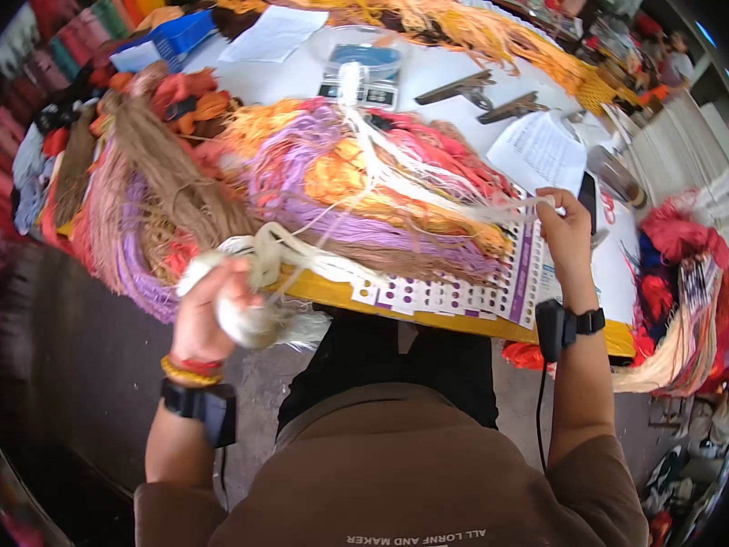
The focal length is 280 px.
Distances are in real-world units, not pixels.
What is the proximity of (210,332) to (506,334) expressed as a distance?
39.5cm

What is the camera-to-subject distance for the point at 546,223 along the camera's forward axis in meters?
0.264

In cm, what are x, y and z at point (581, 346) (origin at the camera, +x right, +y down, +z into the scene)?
(24.4, 8.0, 23.7)

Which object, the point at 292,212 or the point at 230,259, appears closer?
the point at 230,259

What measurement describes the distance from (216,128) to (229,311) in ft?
1.186

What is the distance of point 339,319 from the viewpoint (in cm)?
58.4

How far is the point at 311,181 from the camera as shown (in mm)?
379

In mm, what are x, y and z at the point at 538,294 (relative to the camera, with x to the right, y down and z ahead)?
(289, 34, 400)

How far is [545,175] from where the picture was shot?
1.542 feet

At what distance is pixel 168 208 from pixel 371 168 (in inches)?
11.49

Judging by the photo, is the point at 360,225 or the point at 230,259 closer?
the point at 230,259

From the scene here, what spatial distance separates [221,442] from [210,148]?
1.463 feet

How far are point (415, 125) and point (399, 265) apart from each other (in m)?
0.256

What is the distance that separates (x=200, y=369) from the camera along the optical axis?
0.233m

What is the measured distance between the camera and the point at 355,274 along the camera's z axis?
0.375 metres

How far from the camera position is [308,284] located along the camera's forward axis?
0.375 m

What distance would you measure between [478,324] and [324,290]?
0.224 metres

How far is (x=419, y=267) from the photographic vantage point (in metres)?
0.383

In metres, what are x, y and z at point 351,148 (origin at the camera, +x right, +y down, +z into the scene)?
(-0.017, -0.180, 0.377)

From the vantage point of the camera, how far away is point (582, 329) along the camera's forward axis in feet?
0.798
